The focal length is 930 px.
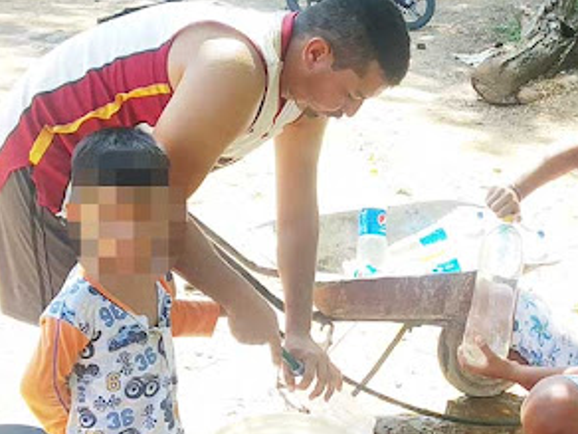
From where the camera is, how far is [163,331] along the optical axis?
2.17 m

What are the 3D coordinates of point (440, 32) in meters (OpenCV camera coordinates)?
(1.84, -2.24, 11.29)

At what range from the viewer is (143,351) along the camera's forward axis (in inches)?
81.8

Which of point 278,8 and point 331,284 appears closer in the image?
point 331,284

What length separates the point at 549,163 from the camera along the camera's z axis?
3.10 m

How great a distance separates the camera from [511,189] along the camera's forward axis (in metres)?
3.02

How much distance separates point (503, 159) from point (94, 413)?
5.31 metres

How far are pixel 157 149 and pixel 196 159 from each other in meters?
0.13

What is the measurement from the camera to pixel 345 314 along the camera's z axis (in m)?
2.89

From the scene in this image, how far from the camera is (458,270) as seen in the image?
303 cm

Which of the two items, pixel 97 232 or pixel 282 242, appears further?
pixel 282 242

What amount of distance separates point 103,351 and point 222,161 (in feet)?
2.49

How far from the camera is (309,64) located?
7.48ft

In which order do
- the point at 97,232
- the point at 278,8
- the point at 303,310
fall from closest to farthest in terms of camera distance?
the point at 97,232 → the point at 303,310 → the point at 278,8

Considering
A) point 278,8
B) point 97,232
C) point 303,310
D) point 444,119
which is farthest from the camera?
point 278,8

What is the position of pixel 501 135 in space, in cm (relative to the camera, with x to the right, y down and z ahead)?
(173, -66, 748)

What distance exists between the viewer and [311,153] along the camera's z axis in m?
2.70

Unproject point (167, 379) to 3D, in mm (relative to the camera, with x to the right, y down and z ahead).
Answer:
(-281, 377, 2181)

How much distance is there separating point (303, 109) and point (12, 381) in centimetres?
191

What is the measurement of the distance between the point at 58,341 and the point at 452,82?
24.9 ft

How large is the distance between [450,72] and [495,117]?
64.2 inches

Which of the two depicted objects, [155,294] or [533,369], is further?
[533,369]

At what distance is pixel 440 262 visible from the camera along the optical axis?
3273 millimetres
